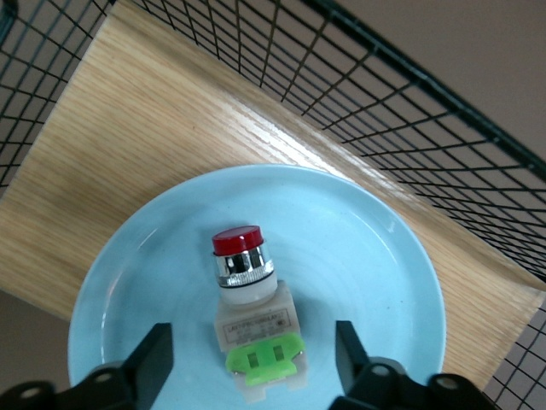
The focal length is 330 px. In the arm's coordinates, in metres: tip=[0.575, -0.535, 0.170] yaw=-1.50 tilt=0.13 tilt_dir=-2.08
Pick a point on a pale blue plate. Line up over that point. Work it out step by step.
Pale blue plate: at (366, 257)
Spot straight below the gripper: (254, 333)
Gap right in the picture ≈ 0.063 m
Gap up in the picture ≈ 0.031 m
Picture right, in the arm's axes = (cos(yaw), sin(yaw)) = (cos(-1.50), sin(-1.50)) = (0.071, -0.997)
Picture up, in the arm's axes = (-sin(yaw), cos(yaw)) = (0.997, 0.071)
Move = gap right · picture right + gap up · picture up = 0.063 · (0.071, -0.997) + 0.031 · (0.997, 0.071) = (0.035, -0.061) m
Target = tip + move = (0.575, -0.535) + (0.035, -0.061) = (0.610, -0.596) m
Distance to move = √(0.035² + (-0.061)²) = 0.070 m
Already lined up (within 0.02 m)? 0.070 ≥ 0.02, so no
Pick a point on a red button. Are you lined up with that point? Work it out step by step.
Red button: at (251, 311)
Spot straight below the gripper: (254, 333)
Gap right in the picture ≈ -0.002 m
Gap up in the picture ≈ 0.017 m
Picture right, in the arm's axes = (cos(yaw), sin(yaw)) = (cos(-1.50), sin(-1.50)) = (0.071, -0.997)
Picture up, in the arm's axes = (-sin(yaw), cos(yaw)) = (0.997, 0.071)
Move = gap right · picture right + gap up · picture up = -0.002 · (0.071, -0.997) + 0.017 · (0.997, 0.071) = (0.017, 0.003) m
Target = tip + move = (0.575, -0.535) + (0.017, 0.003) = (0.592, -0.532) m
Distance to move = √(0.017² + 0.003²) = 0.017 m
Lined up (within 0.02 m)? 0.017 < 0.02, so yes
